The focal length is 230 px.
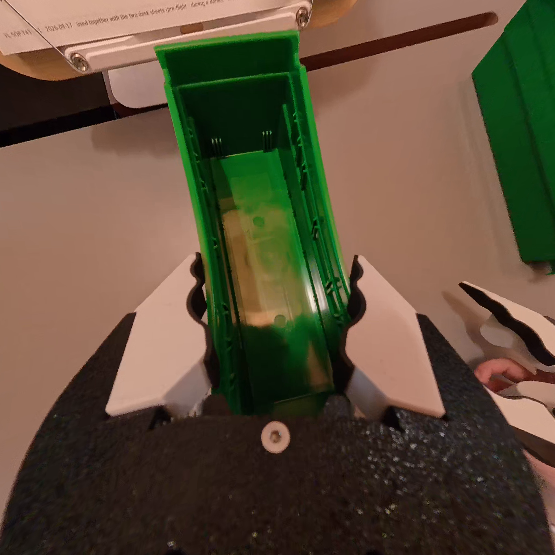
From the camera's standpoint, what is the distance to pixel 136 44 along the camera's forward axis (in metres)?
0.189

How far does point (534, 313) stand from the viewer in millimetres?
214

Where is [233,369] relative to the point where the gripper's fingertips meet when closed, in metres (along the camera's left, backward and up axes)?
(0.030, -0.007, -0.077)

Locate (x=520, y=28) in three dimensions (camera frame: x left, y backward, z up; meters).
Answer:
(-0.261, -0.250, 0.268)

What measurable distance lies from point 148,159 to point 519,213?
18.49 inches

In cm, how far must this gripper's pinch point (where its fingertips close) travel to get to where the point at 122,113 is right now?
32.0

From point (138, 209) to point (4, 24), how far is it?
15.8 centimetres

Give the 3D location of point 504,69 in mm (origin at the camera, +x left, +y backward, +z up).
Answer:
(-267, -273, 244)

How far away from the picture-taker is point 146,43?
18.9 cm

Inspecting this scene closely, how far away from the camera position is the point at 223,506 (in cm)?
4.1

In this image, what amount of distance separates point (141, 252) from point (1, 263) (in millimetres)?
163

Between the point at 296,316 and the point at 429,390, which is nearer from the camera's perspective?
the point at 429,390

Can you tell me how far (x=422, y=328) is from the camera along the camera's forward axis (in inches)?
3.23

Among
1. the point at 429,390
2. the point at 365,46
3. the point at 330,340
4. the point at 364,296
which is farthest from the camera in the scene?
the point at 365,46

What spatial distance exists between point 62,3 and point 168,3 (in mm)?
75

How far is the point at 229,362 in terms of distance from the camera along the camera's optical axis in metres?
0.153

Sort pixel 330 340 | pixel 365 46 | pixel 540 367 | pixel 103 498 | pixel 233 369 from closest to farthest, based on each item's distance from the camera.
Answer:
1. pixel 103 498
2. pixel 233 369
3. pixel 330 340
4. pixel 540 367
5. pixel 365 46

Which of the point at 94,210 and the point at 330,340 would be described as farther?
the point at 94,210

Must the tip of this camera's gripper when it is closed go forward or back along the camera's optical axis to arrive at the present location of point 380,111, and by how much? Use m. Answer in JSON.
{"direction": "forward", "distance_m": 0.157}

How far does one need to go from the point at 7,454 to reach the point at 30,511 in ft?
1.233

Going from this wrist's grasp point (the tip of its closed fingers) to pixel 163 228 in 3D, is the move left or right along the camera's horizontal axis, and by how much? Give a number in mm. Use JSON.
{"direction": "left", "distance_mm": 141}

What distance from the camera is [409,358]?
2.80 inches

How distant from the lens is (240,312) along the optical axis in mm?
210

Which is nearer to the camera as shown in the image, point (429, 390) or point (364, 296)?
point (429, 390)

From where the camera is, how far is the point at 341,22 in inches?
12.43

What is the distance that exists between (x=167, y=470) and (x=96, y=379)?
37 millimetres

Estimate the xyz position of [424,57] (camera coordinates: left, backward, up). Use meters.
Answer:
(-0.200, -0.316, 0.299)
